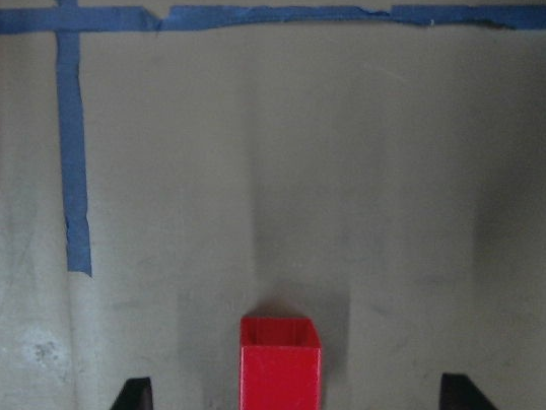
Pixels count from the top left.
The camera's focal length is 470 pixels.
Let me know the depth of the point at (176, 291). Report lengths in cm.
~20.4 centimeters.
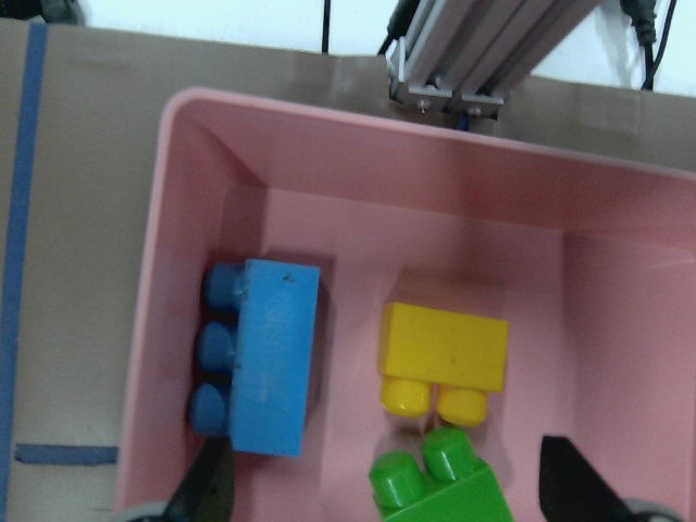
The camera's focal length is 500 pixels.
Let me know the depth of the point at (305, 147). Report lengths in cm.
~26.5 centimeters.
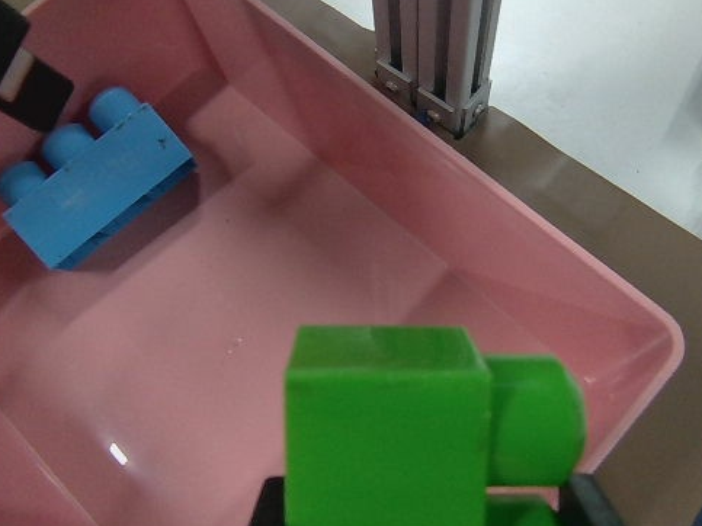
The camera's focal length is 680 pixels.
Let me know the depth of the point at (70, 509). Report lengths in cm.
~33.8 centimeters.
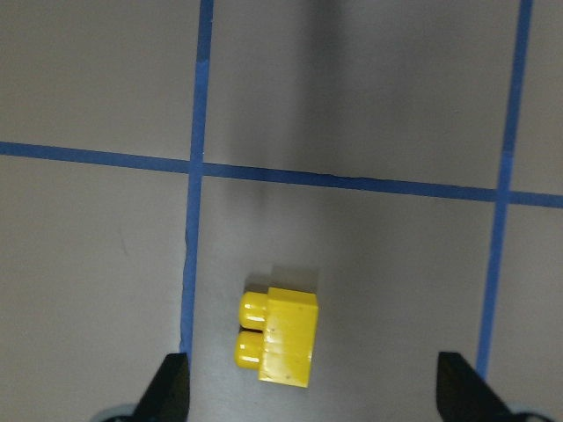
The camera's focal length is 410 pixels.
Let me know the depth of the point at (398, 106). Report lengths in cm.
~31.6 centimeters.
